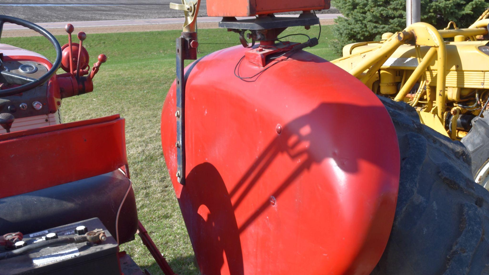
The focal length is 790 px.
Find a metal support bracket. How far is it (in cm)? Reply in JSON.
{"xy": [183, 55], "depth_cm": 194.9}
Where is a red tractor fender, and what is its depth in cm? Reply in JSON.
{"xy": [281, 179], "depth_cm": 164.2}
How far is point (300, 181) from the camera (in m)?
1.590
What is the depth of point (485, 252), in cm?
164.3
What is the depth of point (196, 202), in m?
1.988
